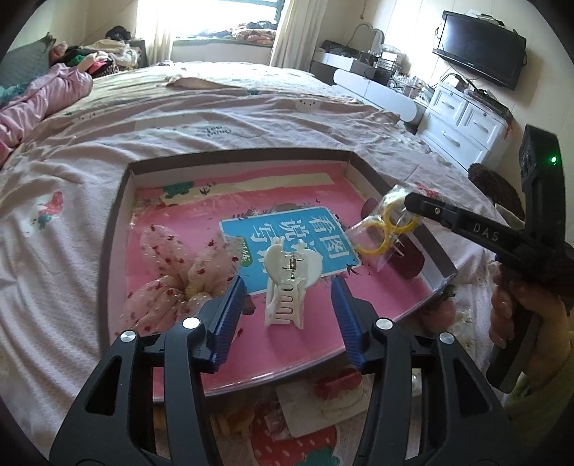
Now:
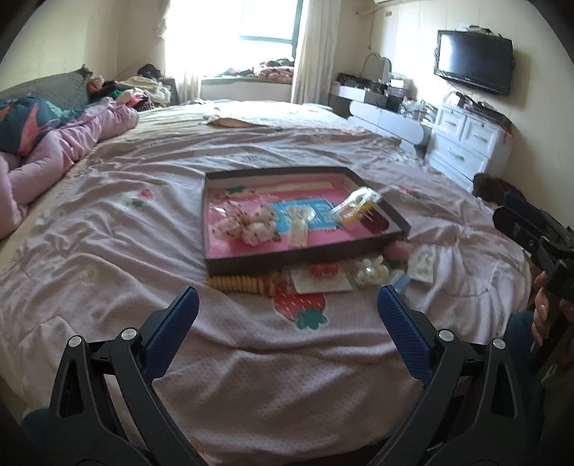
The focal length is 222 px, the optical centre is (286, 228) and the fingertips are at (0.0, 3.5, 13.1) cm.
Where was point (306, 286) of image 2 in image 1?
[306, 420]
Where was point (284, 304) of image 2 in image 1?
[271, 453]
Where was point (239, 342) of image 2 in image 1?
out of view
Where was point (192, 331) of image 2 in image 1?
out of view
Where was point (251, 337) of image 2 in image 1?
out of view
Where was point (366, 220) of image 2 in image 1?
[394, 256]
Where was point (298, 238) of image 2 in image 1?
[286, 311]
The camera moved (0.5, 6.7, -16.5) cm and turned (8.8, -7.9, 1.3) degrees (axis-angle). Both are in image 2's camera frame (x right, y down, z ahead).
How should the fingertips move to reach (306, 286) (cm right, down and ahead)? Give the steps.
Match in image 1: (306, 420)
Lens distortion: too large to triangulate
Depth ≈ 24.2 cm
Right of the camera ≈ 2.2 cm
Down from the camera ≈ 6.5 cm
Offset = (right, down, depth) - fingertips = (2.2, 6.5, 24.2) - (0.0, 3.5, 13.1) = (2.2, 3.0, 11.1) cm
If I closed now, would that point be between the fingertips? no
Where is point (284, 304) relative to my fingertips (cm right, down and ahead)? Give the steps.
Match in image 1: (271, 453)
Lens distortion: too large to triangulate
Depth ≈ 22.4 cm
Right of the camera ≈ -0.2 cm
Down from the camera ≈ 8.0 cm
Offset = (right, down, depth) - fingertips = (-0.2, 8.0, 22.4) - (0.0, 3.5, 13.1) = (-0.2, 4.5, 9.3) cm
If I closed now, would that point be between the fingertips? no
